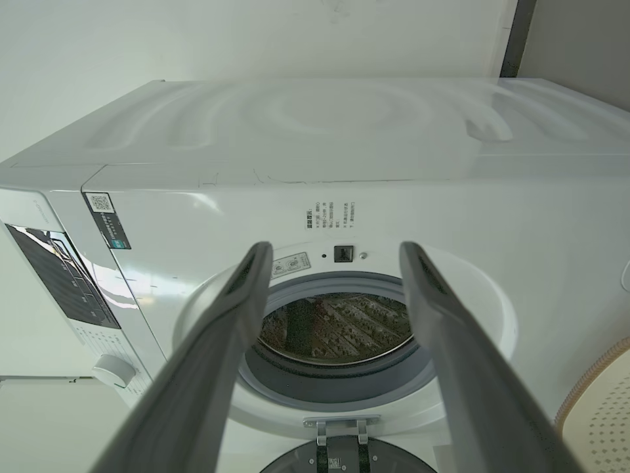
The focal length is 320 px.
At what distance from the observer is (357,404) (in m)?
0.57

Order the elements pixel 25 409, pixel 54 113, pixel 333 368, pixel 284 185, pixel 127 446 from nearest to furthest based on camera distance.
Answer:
pixel 127 446 < pixel 284 185 < pixel 333 368 < pixel 54 113 < pixel 25 409

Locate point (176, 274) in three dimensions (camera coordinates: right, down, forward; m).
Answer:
(-0.148, 0.041, 0.354)

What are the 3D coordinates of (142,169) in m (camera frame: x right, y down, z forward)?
(-0.167, -0.065, 0.319)

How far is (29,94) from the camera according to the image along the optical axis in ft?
2.60

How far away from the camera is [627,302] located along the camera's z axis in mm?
392

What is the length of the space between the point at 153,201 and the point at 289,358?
426 millimetres

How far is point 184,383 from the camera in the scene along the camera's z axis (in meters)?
0.07

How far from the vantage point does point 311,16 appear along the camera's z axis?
70.7 centimetres

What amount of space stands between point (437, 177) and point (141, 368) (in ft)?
1.54

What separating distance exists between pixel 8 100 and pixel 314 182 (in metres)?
0.96

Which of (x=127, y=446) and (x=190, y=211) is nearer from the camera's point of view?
(x=127, y=446)

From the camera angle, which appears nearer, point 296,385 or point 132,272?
point 132,272

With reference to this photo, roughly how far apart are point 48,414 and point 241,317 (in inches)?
69.24

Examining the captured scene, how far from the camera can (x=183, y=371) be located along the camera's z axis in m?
0.07

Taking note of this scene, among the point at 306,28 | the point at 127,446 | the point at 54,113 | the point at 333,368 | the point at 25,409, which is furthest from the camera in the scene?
the point at 25,409

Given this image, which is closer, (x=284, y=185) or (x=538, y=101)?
(x=284, y=185)

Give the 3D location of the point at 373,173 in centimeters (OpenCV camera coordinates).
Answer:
(5.5, -6.0, 30.2)

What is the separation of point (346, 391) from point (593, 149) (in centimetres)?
52.1

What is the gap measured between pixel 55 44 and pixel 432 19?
0.85 metres

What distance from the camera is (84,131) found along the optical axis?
41.0cm

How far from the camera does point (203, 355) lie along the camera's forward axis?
73 millimetres

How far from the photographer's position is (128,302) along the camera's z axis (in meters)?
0.38
